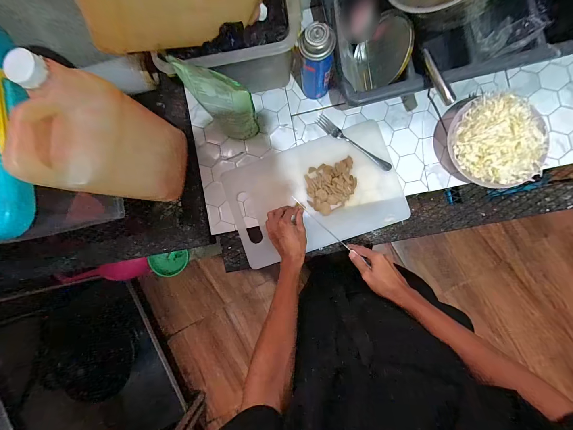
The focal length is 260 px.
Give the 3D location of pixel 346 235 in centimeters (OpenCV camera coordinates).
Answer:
(14.3, 5.0, 61.4)

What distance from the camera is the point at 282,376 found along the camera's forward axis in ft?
1.16

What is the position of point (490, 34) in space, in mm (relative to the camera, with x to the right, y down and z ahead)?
(393, -348, 492)

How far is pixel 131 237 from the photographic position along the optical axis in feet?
2.14

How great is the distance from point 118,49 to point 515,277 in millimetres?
1748

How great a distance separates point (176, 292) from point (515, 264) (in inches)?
69.38

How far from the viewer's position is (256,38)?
1.614ft

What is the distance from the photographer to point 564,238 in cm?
123.7

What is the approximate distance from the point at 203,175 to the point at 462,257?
131.1 centimetres

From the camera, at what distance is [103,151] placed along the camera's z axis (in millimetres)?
410

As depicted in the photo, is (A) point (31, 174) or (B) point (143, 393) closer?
(A) point (31, 174)

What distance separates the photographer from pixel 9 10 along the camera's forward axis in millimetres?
503

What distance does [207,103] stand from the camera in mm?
501

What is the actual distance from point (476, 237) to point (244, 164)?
125.6cm

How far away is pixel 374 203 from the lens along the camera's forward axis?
604 millimetres

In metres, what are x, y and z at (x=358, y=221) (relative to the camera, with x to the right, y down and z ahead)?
(0.171, 0.016, 0.611)

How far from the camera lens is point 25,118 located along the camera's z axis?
0.32 meters

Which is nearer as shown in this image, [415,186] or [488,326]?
[415,186]

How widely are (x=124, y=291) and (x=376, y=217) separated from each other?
124.9cm

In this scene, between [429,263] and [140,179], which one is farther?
[429,263]

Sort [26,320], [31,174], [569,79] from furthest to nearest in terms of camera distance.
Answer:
[26,320], [569,79], [31,174]

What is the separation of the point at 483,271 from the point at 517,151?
1.01 metres

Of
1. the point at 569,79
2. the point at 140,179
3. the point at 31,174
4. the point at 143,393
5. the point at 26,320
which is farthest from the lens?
the point at 143,393
